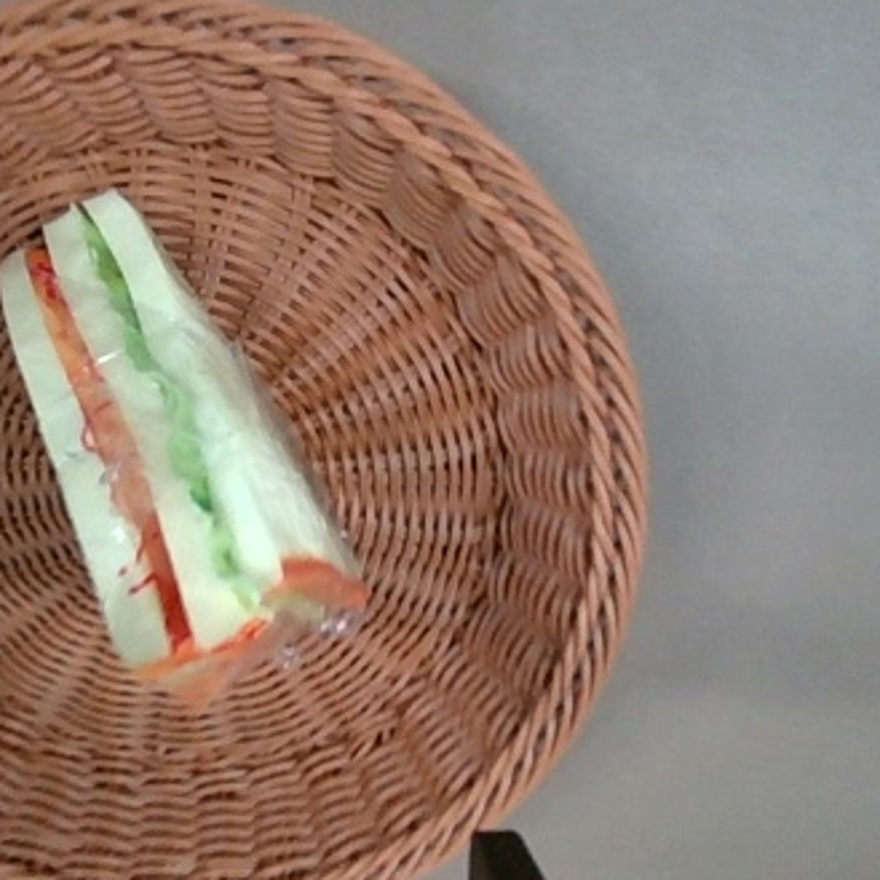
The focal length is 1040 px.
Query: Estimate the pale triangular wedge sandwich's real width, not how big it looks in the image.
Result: around 6.0 centimeters
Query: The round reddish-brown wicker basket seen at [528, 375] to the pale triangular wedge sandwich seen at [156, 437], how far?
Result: around 11.8 centimeters
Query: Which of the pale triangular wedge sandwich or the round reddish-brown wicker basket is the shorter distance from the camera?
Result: the pale triangular wedge sandwich
